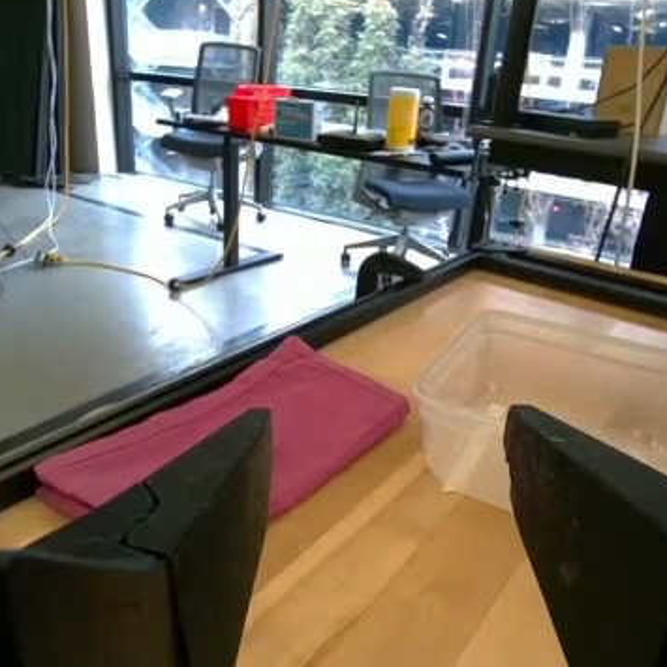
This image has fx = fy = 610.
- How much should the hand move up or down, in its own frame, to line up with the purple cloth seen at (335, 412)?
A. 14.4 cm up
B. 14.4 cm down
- B.
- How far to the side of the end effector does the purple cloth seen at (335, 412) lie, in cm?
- 1.0 cm left
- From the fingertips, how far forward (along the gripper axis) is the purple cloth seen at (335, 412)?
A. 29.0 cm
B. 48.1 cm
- A.
